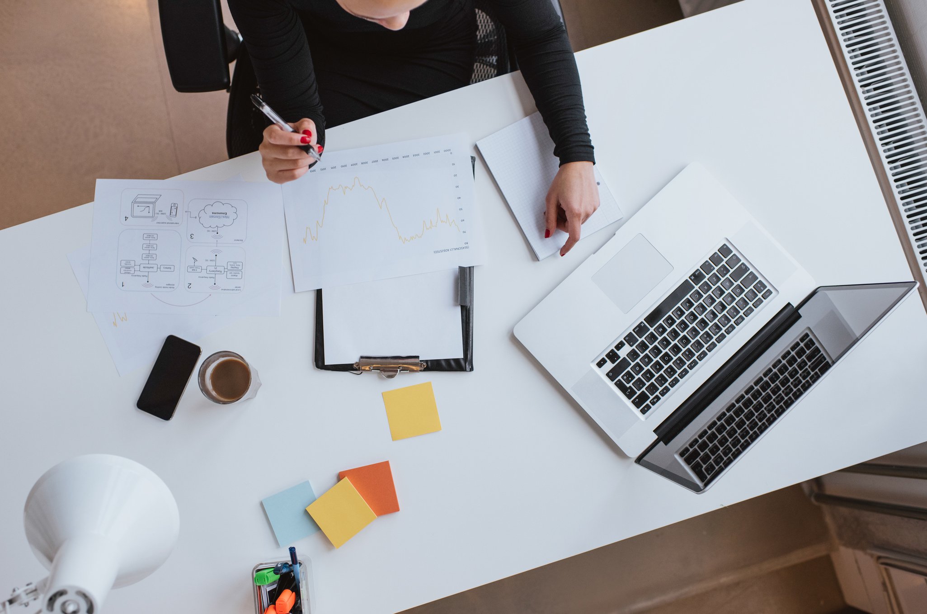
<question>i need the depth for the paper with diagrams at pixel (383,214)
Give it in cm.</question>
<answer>Approximately 102.5 cm.</answer>
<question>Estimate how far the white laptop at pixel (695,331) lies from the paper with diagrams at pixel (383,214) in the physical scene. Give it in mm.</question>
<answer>The distance is about 503 mm.</answer>
